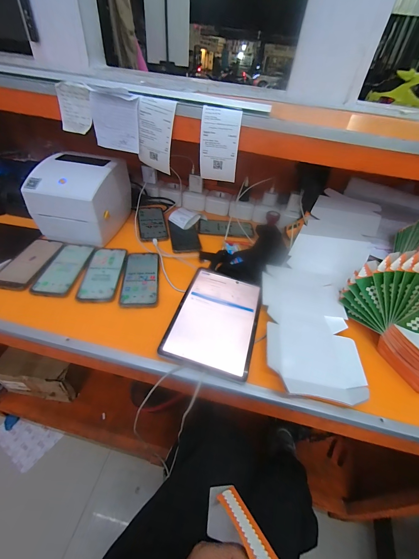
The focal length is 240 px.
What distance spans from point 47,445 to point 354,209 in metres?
1.429

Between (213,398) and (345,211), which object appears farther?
(345,211)

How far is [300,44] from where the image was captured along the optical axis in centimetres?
63.4

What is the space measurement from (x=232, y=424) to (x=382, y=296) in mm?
416

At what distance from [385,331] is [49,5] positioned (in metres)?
1.159

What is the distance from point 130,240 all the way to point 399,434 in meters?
0.723

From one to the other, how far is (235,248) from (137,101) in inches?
15.37

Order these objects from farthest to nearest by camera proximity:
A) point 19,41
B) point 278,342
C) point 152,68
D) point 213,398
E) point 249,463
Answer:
point 152,68 → point 19,41 → point 249,463 → point 278,342 → point 213,398

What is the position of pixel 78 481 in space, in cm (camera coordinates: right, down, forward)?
(-50.6, 78.5, 94.8)

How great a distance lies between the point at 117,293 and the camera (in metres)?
0.537

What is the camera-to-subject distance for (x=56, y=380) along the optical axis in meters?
0.883

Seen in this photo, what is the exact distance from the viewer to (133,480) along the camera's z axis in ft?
3.018

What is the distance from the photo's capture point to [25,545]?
2.860ft

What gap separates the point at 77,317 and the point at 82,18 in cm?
82.2

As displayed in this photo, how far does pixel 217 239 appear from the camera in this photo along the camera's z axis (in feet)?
2.265

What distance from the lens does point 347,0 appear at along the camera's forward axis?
570mm

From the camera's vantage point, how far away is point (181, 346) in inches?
17.27

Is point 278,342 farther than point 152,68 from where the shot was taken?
No

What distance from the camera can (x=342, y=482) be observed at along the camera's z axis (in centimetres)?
88.6

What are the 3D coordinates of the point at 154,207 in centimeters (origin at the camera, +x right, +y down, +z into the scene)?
(-17.7, -23.2, 78.7)

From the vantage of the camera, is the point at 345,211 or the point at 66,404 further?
the point at 66,404

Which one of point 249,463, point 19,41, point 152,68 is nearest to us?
point 249,463

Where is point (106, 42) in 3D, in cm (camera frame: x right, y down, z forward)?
(-76.4, -175.9, 181.6)
